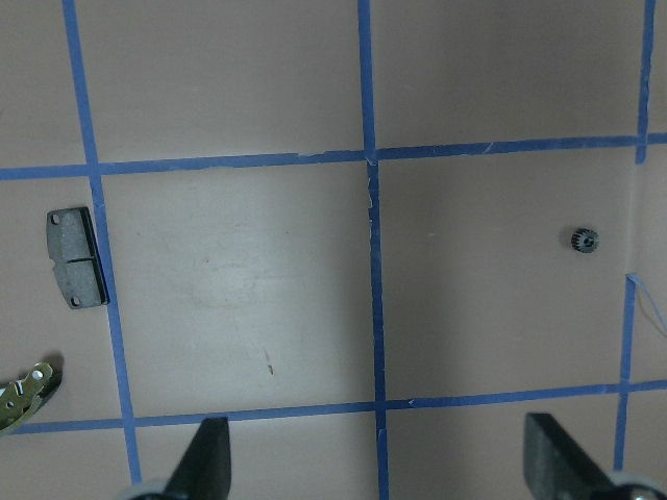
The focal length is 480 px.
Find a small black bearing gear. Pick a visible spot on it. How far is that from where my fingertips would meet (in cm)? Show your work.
Where the fingertips would meet: pixel (373, 425), depth ~ 16.0 cm
Small black bearing gear: pixel (585, 240), depth ~ 44.5 cm
Ahead = object depth - fingertip depth = 44.5 - 16.0 = 28.5 cm
Right of the fingertips ~ 21.7 cm
Down from the fingertips ~ -6.8 cm
Straight-line distance = sqrt(ahead**2 + right**2 + down**2) = sqrt(28.5**2 + 21.7**2 + (-6.8)**2) = 36.5 cm
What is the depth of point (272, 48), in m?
0.41
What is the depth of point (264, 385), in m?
0.46
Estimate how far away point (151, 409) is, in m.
0.46
